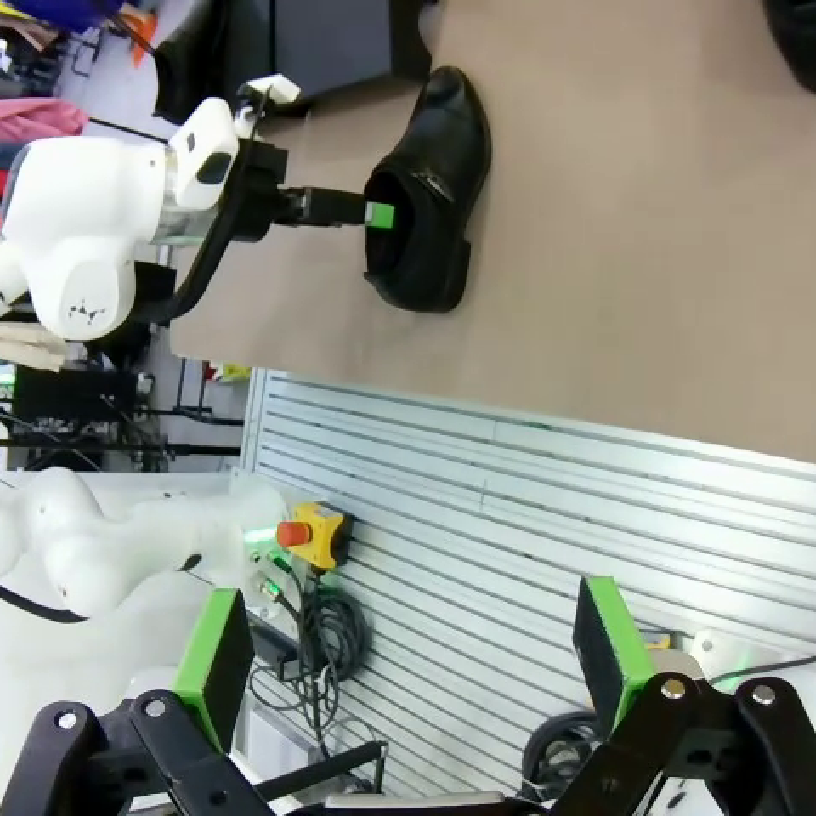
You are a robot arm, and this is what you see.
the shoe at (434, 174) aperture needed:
104 mm
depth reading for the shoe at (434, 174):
547 mm
